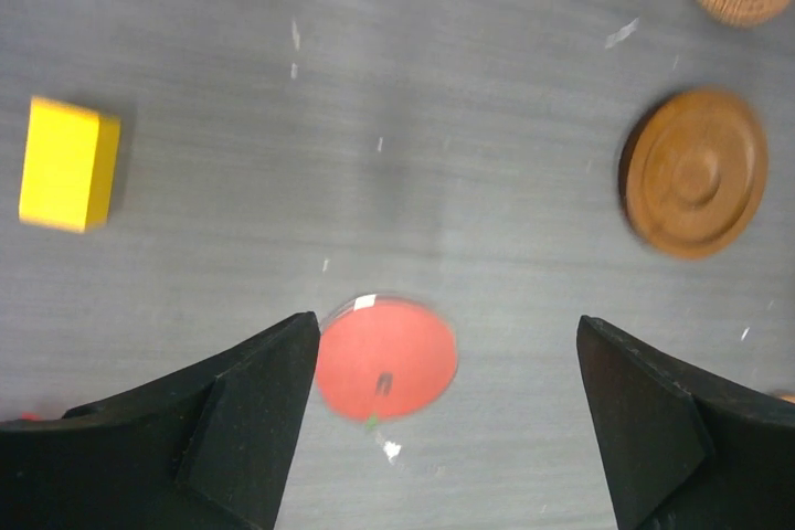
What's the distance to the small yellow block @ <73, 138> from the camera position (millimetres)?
About 201 millimetres

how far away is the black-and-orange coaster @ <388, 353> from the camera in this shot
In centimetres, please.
About 28.6 centimetres

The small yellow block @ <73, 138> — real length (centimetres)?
About 5.3 centimetres

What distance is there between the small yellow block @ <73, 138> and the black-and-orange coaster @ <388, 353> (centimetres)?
About 18.4 centimetres

